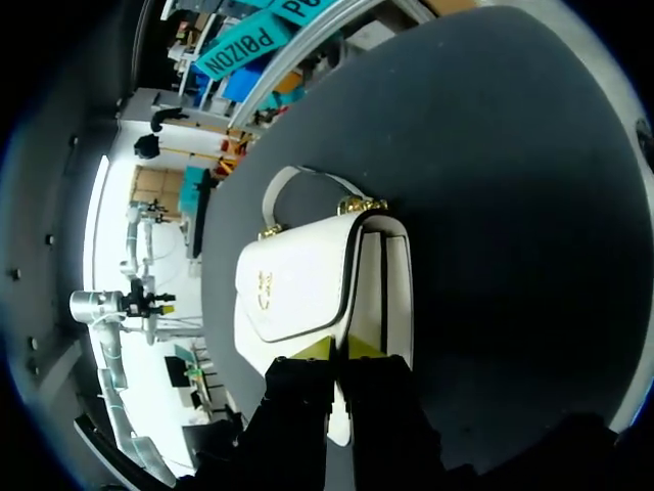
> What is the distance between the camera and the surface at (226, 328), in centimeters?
The surface at (226, 328) sits about 48.7 centimeters away.
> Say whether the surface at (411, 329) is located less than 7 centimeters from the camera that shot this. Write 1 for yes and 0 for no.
0
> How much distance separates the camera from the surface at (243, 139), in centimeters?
The camera is 296.8 centimeters from the surface at (243, 139).
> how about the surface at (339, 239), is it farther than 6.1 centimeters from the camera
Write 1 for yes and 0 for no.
1
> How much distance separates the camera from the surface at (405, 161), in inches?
Depth: 5.8 inches.
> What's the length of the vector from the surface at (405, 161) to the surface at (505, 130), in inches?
Looks like 3.2 inches.
